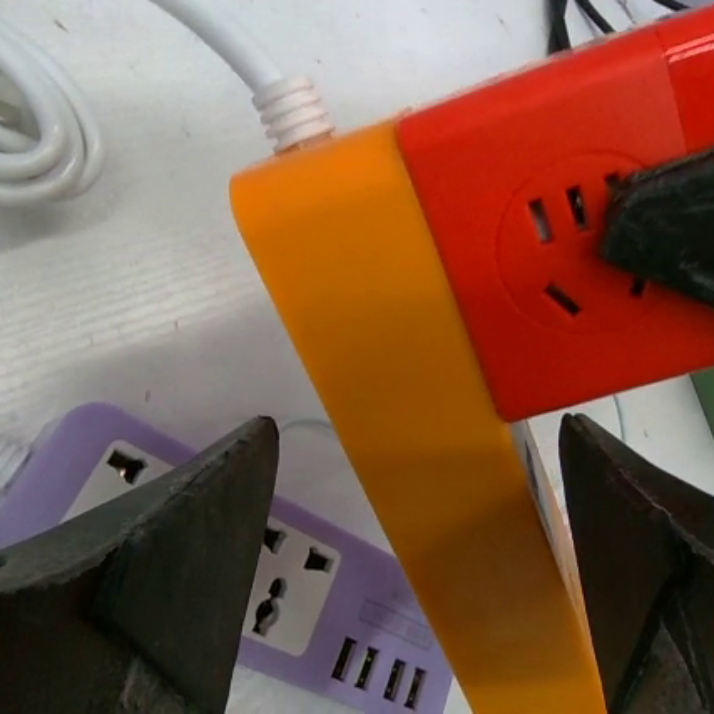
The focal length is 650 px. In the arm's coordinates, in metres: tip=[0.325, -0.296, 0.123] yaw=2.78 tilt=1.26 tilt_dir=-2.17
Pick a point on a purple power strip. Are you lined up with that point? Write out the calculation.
Purple power strip: at (368, 654)
Where the gripper would land if lowered vertically: (419, 425)
Error right in the picture: about 0.042 m, ignoring height (the point only appears left of the landing spot because of the viewpoint)
Error up in the picture: about -0.060 m
Picture right, in the arm's axes = (cos(yaw), sin(yaw)) = (cos(2.78), sin(2.78)) = (-0.935, 0.354)
Picture up, in the arm's axes = (-sin(yaw), cos(yaw)) = (-0.354, -0.935)
Move = error right * picture right + error up * picture up = 0.042 * (-0.935, 0.354) + (-0.060) * (-0.354, -0.935) = (-0.018, 0.071) m
Target = tip + move = (0.325, -0.296) + (-0.018, 0.071) = (0.307, -0.225) m
Distance to move = sqrt((-0.018)^2 + 0.071^2) = 0.073 m
Lined up (within 0.02 m)? 0.073 >= 0.02, so no
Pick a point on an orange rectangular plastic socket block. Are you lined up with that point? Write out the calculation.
Orange rectangular plastic socket block: at (517, 161)
Where the gripper would land if lowered vertically: (419, 425)
Error right in the picture: about -0.023 m, ignoring height (the point only appears right of the landing spot because of the viewpoint)
Error up in the picture: about 0.031 m
Picture right, in the arm's axes = (cos(yaw), sin(yaw)) = (cos(2.78), sin(2.78)) = (-0.935, 0.354)
Picture up, in the arm's axes = (-sin(yaw), cos(yaw)) = (-0.354, -0.935)
Move = error right * picture right + error up * picture up = -0.023 * (-0.935, 0.354) + 0.031 * (-0.354, -0.935) = (0.011, -0.037) m
Target = tip + move = (0.325, -0.296) + (0.011, -0.037) = (0.336, -0.333) m
Distance to move = sqrt(0.011^2 + (-0.037)^2) = 0.039 m
Lined up (within 0.02 m)? 0.039 >= 0.02, so no
